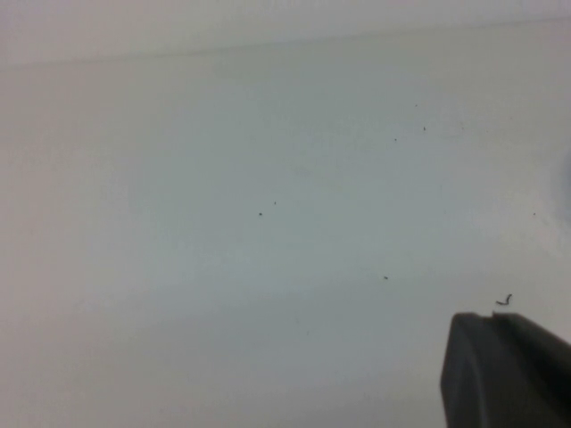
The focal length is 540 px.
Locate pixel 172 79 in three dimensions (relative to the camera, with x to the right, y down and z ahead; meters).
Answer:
(-0.111, -0.135, 0.526)

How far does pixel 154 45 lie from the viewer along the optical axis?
557mm

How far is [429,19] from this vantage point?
1.880ft

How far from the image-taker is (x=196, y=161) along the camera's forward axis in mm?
421

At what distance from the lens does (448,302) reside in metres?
0.302

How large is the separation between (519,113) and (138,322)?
33.7 centimetres

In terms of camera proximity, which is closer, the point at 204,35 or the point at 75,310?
the point at 75,310

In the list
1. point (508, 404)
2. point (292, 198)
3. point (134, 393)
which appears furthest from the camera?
point (292, 198)

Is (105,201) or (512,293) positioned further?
(105,201)

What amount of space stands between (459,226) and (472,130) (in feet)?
0.381

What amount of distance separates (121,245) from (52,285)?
0.048m

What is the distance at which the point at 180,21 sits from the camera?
54.5 centimetres

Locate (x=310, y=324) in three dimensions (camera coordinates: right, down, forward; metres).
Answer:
(0.012, 0.057, 0.296)

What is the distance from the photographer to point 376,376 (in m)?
0.270

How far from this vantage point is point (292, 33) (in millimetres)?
565

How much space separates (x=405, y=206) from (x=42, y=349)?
237mm

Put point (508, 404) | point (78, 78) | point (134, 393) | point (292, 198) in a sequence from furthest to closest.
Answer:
point (78, 78)
point (292, 198)
point (134, 393)
point (508, 404)

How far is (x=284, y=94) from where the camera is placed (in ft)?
1.618

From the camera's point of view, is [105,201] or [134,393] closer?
[134,393]

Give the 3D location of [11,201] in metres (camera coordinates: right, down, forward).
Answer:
(-0.200, -0.013, 0.396)

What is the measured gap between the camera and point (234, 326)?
0.979ft

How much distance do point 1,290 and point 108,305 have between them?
71 mm

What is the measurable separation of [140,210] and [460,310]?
0.221m
